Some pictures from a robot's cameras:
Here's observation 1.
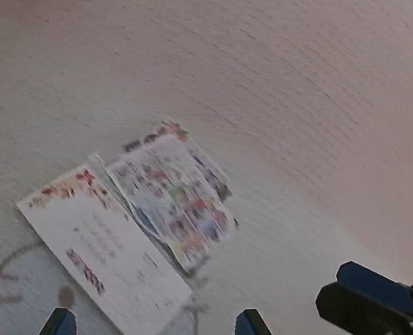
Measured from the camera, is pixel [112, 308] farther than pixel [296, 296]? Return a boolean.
False
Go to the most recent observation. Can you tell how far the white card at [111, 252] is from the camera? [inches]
Roughly 6.3 inches
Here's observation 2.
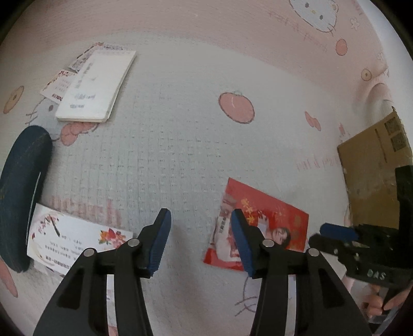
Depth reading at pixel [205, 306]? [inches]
Roughly 4.3 inches
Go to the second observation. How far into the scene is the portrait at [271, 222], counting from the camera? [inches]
Roughly 6.1 inches
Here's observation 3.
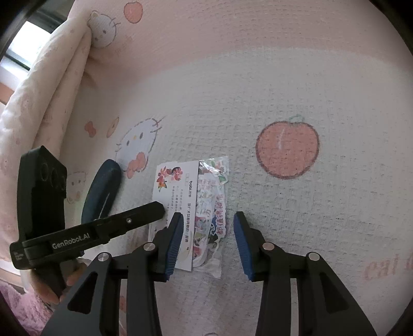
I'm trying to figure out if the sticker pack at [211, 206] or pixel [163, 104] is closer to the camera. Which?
The sticker pack at [211, 206]
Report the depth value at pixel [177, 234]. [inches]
Roughly 4.0 inches
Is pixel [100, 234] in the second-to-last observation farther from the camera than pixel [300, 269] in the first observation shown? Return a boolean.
False
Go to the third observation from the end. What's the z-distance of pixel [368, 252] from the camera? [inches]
Roughly 12.6 inches
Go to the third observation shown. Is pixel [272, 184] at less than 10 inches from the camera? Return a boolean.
True
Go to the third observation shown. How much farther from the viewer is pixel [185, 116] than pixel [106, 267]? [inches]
Roughly 5.6 inches
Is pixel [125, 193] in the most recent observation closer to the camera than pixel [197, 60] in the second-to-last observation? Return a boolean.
False
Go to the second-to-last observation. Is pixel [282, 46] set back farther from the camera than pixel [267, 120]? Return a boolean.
True
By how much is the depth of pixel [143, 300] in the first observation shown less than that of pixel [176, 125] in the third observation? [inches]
1.9 inches
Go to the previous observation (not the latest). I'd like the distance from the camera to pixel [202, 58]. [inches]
Roughly 7.8 inches
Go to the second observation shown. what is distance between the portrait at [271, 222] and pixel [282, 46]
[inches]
Roughly 13.6 inches
